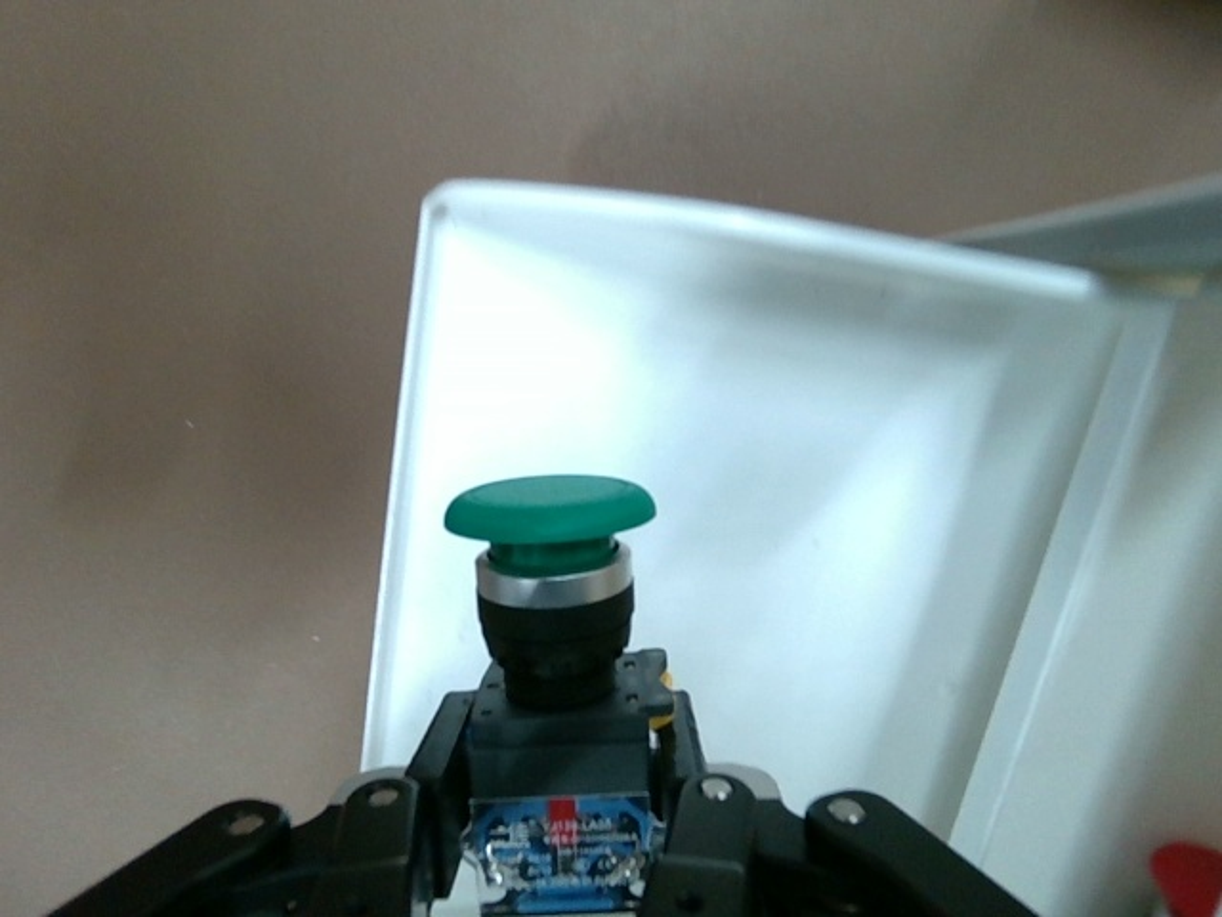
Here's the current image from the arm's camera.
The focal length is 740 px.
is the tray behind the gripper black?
No, the tray is white.
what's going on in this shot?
A black gripper is holding a push button with a green mushroom-shaped head over a white compartment on a brown surface.
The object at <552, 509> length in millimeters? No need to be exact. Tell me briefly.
Maybe 35 millimetres.
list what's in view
green push button, black gripper, white divided tray, red object, brown surface
